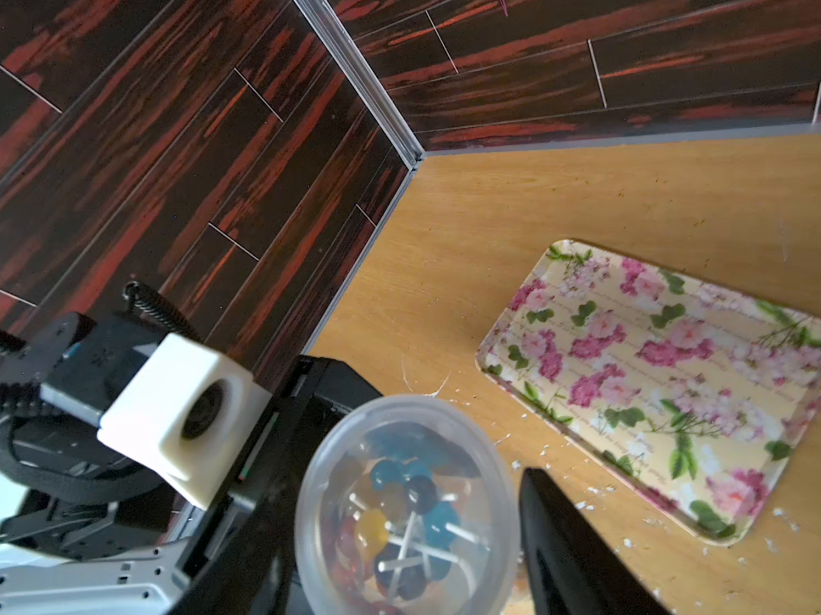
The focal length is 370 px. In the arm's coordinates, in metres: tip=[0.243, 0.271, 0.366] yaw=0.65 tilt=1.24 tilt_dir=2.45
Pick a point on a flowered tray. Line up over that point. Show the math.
Flowered tray: pixel (679, 376)
Where the gripper would land: (629, 587)
Offset right in the image ≈ 0.103 m
Offset up in the image ≈ 0.158 m
Image right, in the arm's axes = (cos(yaw), sin(yaw)) = (cos(0.65), sin(0.65)) = (0.796, 0.605)
Image up, in the arm's axes = (-sin(yaw), cos(yaw)) = (-0.605, 0.796)
Move = offset right × image right + offset up × image up = 0.103 × (0.796, 0.605) + 0.158 × (-0.605, 0.796) = (-0.014, 0.188) m
Target = tip + move = (0.243, 0.271) + (-0.014, 0.188) = (0.229, 0.459) m
Distance to move = √((-0.014)² + 0.188²) = 0.189 m
Already lined up (within 0.02 m)? 0.189 ≥ 0.02, so no
